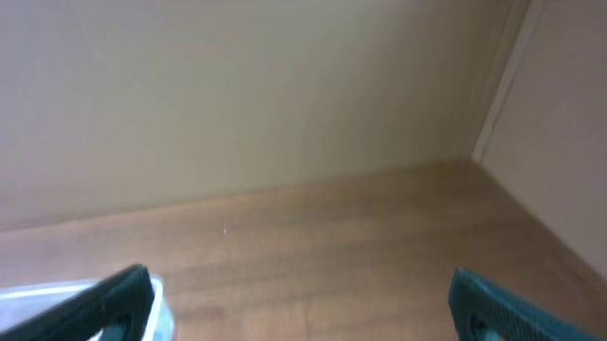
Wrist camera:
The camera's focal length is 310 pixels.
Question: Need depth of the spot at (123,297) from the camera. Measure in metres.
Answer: 0.080

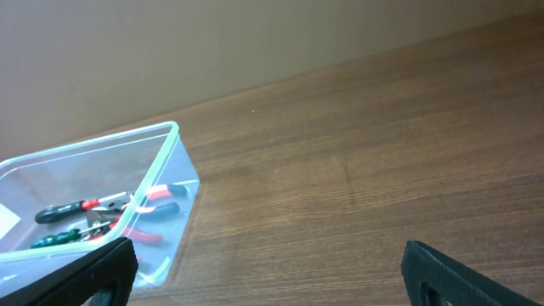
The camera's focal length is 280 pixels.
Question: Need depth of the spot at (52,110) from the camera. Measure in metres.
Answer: 0.641

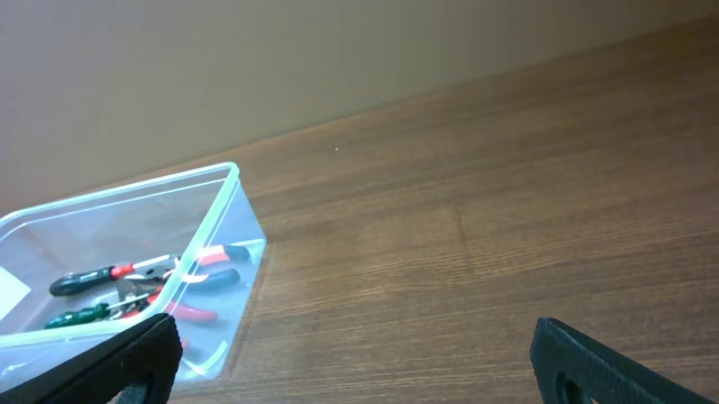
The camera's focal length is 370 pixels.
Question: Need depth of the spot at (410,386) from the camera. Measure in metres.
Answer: 0.241

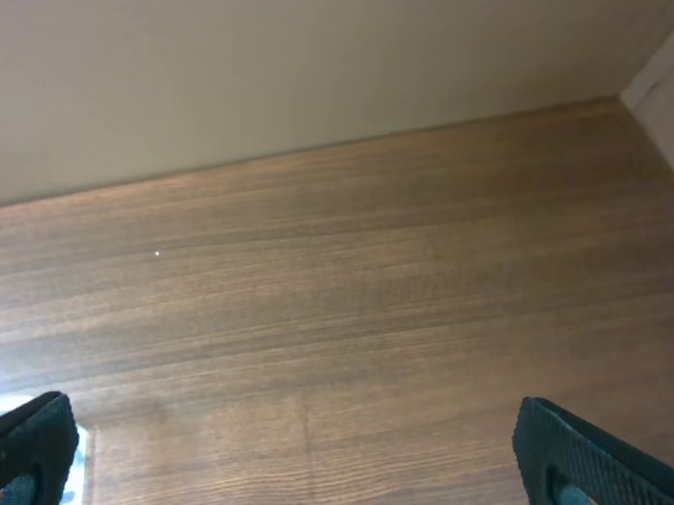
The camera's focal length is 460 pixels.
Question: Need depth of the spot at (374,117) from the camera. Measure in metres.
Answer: 0.552

